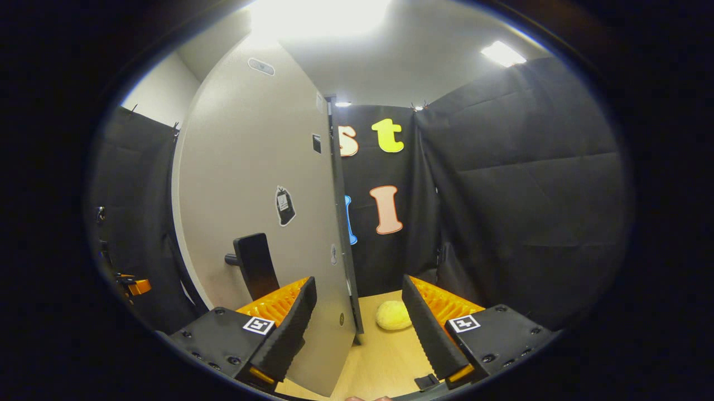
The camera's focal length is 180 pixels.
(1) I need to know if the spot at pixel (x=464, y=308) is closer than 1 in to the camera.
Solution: no
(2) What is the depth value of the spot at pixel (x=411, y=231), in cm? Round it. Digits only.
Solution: 105
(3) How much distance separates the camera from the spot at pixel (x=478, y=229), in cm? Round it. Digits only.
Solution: 73
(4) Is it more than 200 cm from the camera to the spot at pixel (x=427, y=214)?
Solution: no
